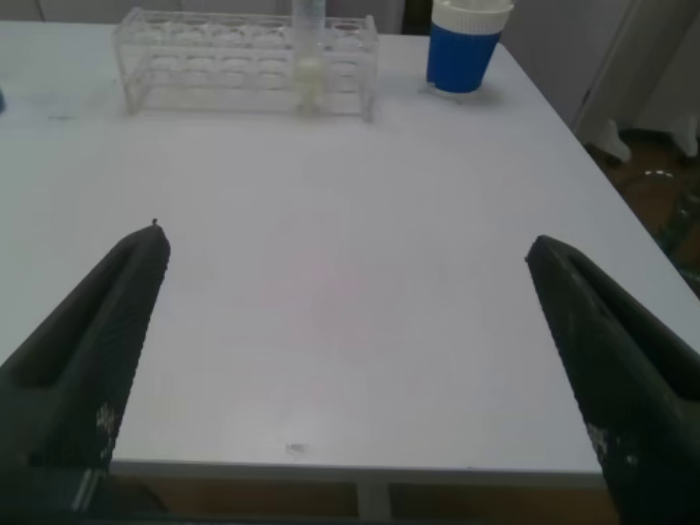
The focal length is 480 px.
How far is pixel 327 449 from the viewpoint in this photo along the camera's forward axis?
8.97 inches

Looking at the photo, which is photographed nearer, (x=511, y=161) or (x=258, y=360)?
(x=258, y=360)

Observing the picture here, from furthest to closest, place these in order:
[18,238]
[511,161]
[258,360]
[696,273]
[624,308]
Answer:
1. [696,273]
2. [511,161]
3. [18,238]
4. [258,360]
5. [624,308]

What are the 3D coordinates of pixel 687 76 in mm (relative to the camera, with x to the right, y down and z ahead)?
(1184, -655, 1774)

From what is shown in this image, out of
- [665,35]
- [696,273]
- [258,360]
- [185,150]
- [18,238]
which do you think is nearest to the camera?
[258,360]

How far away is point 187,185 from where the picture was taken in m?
0.37

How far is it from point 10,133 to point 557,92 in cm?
160.0

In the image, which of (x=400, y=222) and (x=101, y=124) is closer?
(x=400, y=222)

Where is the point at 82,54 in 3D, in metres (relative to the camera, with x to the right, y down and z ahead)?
(-0.315, -0.245, 0.531)

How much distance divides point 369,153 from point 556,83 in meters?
1.40

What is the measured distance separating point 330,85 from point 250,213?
194mm

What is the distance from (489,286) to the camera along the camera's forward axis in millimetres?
320

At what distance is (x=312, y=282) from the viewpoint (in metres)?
0.31

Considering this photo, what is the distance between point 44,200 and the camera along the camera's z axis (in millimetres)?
342

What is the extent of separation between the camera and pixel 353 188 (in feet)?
1.27

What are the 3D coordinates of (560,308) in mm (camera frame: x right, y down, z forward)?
(47, 10, 111)

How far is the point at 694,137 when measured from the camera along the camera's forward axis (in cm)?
184.5

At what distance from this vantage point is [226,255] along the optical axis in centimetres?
31.8

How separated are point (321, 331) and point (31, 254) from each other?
20.5 cm

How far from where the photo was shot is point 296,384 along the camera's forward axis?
0.25m

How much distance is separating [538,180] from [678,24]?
1650 millimetres

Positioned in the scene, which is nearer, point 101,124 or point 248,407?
point 248,407

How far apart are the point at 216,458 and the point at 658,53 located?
1.98 m
